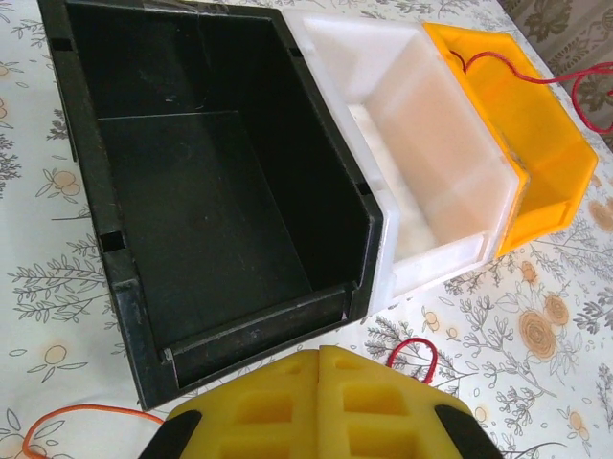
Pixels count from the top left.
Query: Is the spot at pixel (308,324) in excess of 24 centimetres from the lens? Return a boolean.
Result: False
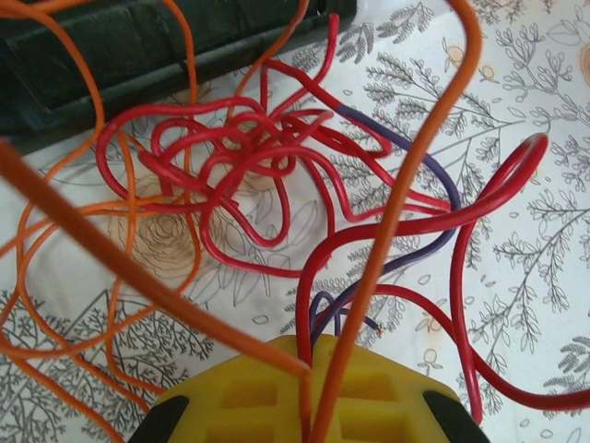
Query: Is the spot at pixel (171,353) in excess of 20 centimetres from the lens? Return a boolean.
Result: False
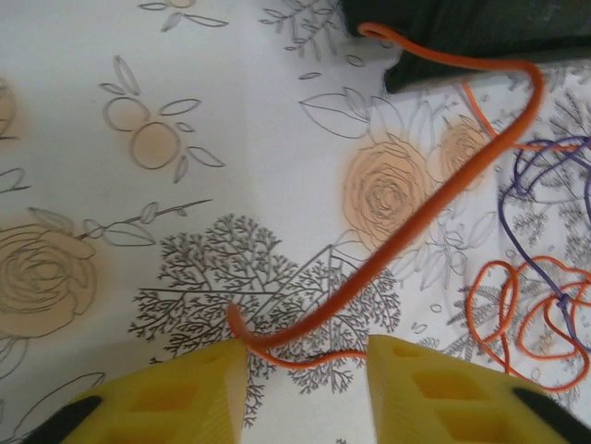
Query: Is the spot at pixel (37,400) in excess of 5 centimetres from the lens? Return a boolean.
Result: True
